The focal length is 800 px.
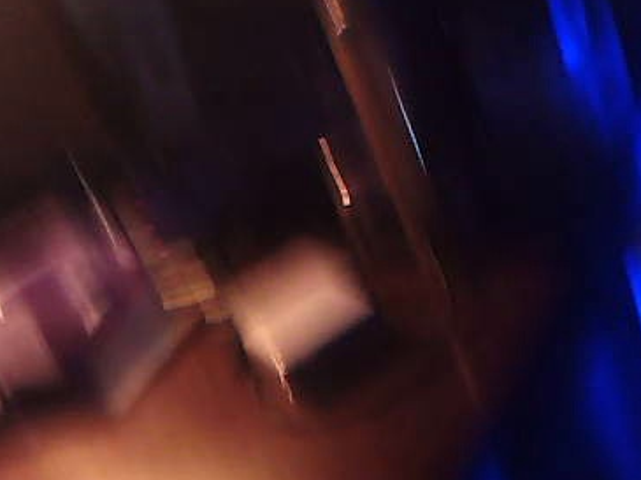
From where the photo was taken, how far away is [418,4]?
57.9cm

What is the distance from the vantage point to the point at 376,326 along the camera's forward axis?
0.531 m

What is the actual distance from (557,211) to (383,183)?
0.466 ft

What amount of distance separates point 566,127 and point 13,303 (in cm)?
44.4

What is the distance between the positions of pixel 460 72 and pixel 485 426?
279 mm

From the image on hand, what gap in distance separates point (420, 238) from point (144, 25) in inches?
14.79

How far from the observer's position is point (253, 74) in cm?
78.2

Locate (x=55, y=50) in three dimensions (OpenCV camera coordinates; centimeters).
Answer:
(-25.3, -18.1, 81.3)

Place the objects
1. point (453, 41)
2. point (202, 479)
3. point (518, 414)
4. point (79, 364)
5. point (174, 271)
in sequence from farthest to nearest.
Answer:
1. point (174, 271)
2. point (79, 364)
3. point (453, 41)
4. point (202, 479)
5. point (518, 414)

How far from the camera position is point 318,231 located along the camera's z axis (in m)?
0.747

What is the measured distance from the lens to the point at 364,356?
51.5 centimetres

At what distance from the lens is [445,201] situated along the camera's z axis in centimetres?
57.7

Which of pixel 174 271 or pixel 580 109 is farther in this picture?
pixel 174 271

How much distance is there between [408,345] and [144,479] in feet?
0.594

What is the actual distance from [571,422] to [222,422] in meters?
0.220

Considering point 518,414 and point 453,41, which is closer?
point 518,414

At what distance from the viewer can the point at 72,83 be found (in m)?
0.823

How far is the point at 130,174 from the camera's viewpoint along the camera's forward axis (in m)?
0.857

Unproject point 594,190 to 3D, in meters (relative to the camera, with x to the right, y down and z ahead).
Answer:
(0.206, -0.037, 0.589)

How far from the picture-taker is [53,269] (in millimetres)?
676

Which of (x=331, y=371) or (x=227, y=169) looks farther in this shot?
(x=227, y=169)

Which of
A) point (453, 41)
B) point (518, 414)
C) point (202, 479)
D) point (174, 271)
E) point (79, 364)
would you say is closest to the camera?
point (518, 414)

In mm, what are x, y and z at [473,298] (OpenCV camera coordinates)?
(102, 38, 523)
